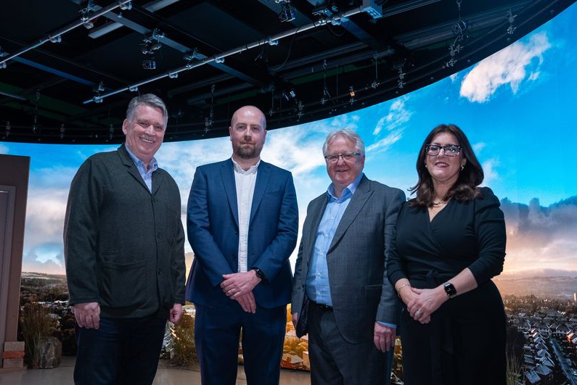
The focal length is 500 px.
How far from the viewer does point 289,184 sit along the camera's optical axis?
8.24 ft

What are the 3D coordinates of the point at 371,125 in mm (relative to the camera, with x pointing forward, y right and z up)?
(6017, 984, 793)

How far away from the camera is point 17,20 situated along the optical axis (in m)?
5.34

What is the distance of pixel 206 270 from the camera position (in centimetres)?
225

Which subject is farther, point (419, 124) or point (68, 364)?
point (68, 364)

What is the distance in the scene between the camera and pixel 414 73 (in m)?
4.87

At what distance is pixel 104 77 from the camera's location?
6337 mm

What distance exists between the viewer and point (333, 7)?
14.2ft

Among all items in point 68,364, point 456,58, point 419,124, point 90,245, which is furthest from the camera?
point 68,364

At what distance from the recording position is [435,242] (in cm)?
194

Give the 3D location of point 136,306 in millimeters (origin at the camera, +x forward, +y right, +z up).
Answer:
(2088, -640, -479)

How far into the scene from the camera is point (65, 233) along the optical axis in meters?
2.07

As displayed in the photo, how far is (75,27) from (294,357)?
450 centimetres

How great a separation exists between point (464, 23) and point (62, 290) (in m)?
6.47

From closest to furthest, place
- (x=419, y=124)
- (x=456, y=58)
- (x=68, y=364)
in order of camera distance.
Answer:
(x=456, y=58), (x=419, y=124), (x=68, y=364)

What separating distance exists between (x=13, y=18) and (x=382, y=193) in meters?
4.82

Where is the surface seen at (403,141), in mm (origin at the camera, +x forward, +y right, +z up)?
(5623, 1275, 571)

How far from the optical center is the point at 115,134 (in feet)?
23.3

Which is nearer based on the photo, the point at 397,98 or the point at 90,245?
the point at 90,245

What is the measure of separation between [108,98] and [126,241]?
5713 mm

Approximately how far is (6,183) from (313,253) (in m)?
5.51

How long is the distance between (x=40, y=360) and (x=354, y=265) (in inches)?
213

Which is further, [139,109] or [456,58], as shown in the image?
[456,58]
